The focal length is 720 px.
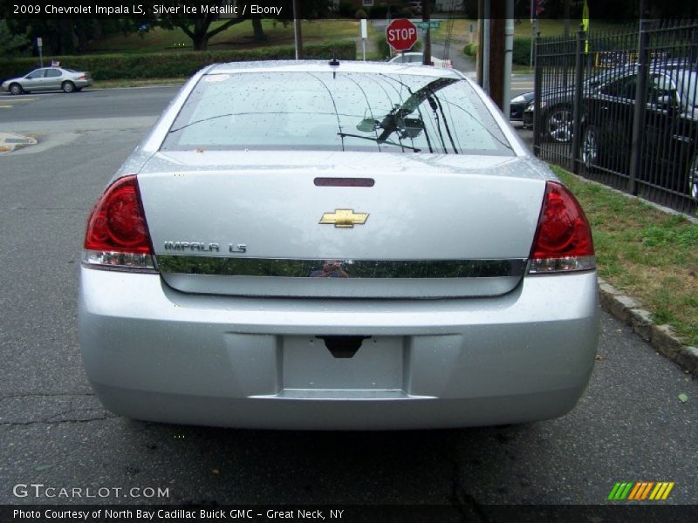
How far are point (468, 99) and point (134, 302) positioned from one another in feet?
6.18

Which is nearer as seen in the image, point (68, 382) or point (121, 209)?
point (121, 209)

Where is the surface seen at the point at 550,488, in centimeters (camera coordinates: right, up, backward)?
(80, -90, -285)

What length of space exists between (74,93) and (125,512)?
127 ft

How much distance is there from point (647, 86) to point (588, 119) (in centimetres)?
179

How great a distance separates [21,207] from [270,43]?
6007 cm

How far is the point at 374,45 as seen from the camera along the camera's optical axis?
53.5 m

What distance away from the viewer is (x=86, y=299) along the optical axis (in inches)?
98.5

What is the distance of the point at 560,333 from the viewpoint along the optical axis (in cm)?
245

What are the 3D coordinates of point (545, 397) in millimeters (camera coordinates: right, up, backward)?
(687, -474, -2508)

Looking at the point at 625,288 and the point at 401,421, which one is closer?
the point at 401,421

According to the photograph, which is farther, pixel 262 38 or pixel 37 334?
pixel 262 38

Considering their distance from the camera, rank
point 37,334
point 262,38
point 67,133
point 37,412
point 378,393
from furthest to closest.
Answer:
1. point 262,38
2. point 67,133
3. point 37,334
4. point 37,412
5. point 378,393

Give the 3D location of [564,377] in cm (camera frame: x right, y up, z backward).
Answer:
(75, -40, -249)

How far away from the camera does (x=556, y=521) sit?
8.62 feet

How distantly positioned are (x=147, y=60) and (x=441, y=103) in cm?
4748

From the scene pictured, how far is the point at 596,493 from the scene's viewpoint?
2.81m

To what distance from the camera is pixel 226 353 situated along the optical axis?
2.36m

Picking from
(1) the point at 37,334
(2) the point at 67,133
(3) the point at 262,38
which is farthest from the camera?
(3) the point at 262,38

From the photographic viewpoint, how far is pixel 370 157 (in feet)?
8.87

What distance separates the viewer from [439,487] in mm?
2852

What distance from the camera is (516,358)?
2.42 metres

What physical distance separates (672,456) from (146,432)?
232cm
